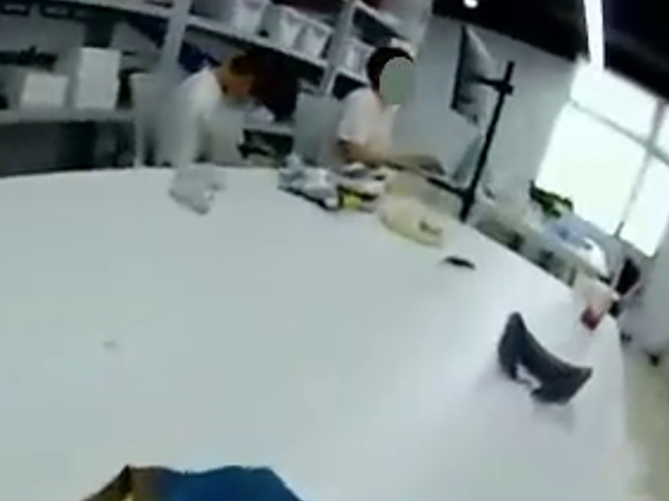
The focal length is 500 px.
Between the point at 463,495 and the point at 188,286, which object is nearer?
the point at 463,495

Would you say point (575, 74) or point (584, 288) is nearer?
point (584, 288)

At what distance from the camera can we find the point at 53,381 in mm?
386

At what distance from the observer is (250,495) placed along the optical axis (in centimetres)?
34.8

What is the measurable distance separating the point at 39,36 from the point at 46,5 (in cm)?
18.5

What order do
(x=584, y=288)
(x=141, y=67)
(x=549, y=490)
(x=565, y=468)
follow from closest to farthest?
(x=549, y=490), (x=565, y=468), (x=584, y=288), (x=141, y=67)

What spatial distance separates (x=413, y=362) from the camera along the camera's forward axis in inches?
26.98

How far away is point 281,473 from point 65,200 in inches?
26.06

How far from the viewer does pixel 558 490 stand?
1.745ft

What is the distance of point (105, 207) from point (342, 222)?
593mm

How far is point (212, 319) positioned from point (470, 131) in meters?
1.878

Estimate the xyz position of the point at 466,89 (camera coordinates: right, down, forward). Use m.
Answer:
(0.563, -0.671, 1.959)

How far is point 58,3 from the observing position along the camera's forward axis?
2.233 meters

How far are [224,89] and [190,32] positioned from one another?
1.730 meters

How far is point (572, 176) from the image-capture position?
532.3cm

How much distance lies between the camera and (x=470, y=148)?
2185 mm

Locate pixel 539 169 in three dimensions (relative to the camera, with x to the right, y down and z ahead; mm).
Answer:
(2408, -1024, 5491)

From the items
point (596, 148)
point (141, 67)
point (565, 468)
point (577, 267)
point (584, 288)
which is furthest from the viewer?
point (596, 148)

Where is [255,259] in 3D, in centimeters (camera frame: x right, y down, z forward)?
(-12.9, 1.5, 81.4)

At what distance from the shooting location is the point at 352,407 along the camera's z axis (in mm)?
527

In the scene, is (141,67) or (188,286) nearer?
(188,286)

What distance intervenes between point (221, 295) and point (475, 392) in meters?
0.378

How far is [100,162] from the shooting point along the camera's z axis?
2.773 m
